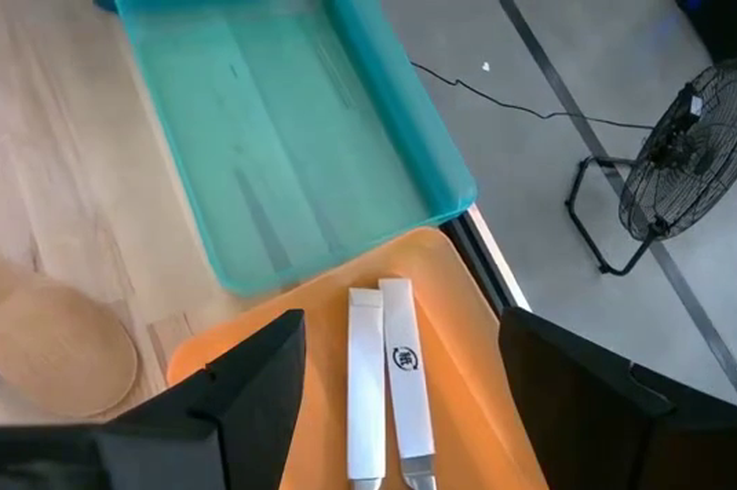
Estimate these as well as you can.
Operator question: how far should I jog the arm left/right and up/down to center on the orange bin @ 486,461? -> 7.4 centimetres to the right, 20.0 centimetres down
Guess how far the orange bin is from the lens. -> 32.0 centimetres
In the direction the gripper is pointing, how far off is the knife @ 401,318? -> 19.5 centimetres
